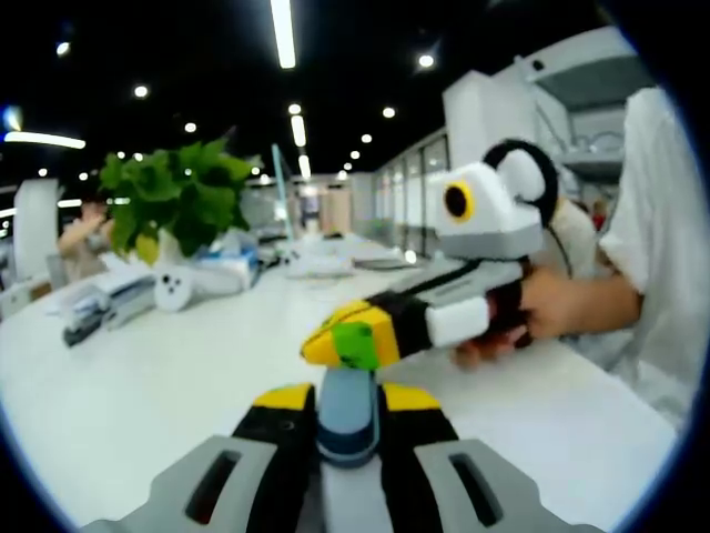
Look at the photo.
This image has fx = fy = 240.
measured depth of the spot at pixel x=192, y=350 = 17cm
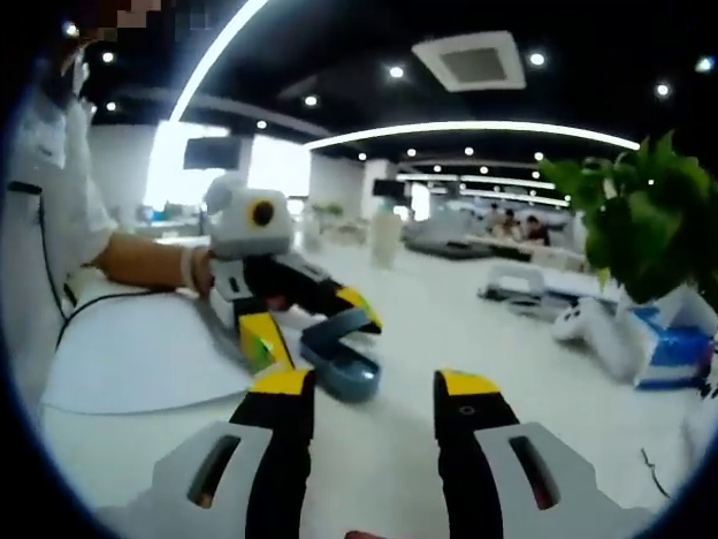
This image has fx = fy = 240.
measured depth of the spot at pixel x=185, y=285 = 27cm
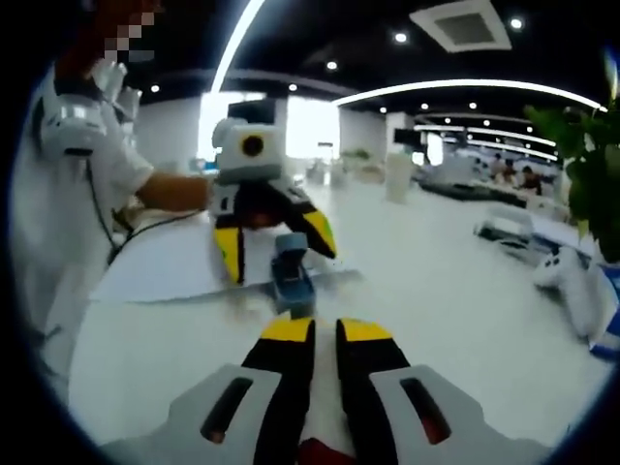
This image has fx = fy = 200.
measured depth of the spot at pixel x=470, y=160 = 110cm
